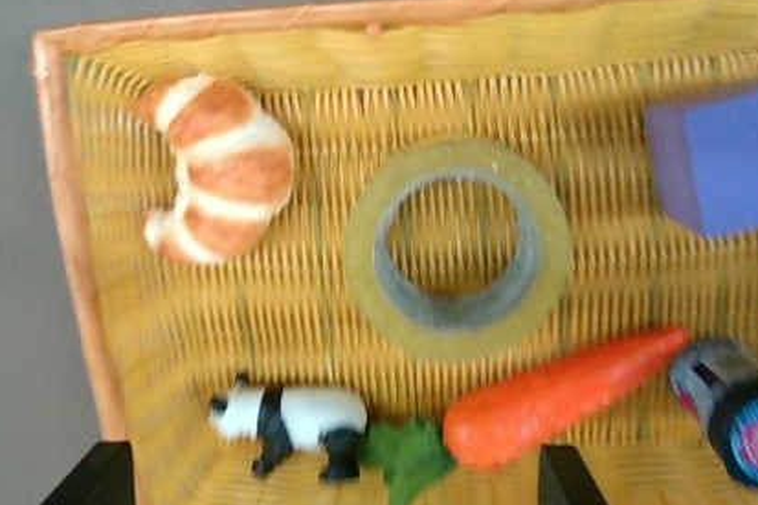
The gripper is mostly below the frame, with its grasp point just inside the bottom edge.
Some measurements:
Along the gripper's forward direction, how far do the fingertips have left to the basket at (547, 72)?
221 millimetres.
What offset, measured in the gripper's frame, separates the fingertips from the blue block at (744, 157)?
Right by 172 millimetres, up by 76 millimetres and forward by 158 millimetres.
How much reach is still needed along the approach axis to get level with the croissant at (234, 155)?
190 millimetres.
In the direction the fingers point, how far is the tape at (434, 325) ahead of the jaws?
197 millimetres.
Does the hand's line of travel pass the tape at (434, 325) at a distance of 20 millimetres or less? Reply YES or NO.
NO.
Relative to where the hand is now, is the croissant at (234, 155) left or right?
Left.
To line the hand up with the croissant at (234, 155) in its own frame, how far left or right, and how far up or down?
Left by 61 millimetres and up by 77 millimetres.
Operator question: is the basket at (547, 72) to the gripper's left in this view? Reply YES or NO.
NO.
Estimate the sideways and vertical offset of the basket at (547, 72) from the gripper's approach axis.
Right by 98 millimetres and up by 120 millimetres.
